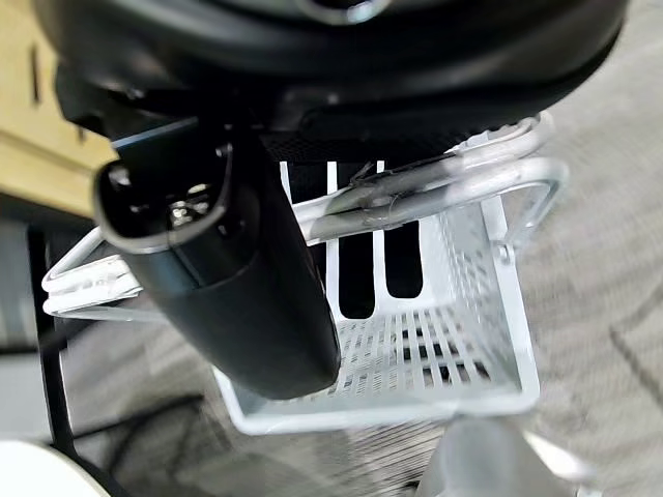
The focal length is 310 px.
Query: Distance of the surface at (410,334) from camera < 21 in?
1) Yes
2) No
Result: 1)
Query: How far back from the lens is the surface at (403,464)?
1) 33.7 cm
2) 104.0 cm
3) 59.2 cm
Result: 3)
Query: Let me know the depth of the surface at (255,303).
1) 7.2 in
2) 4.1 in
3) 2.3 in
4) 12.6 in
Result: 3)
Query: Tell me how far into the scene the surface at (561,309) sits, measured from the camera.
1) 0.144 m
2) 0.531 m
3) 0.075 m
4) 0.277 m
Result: 2)
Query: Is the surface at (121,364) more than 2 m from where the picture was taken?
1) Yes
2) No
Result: 2)
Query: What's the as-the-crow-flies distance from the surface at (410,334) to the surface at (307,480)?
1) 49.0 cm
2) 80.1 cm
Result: 1)
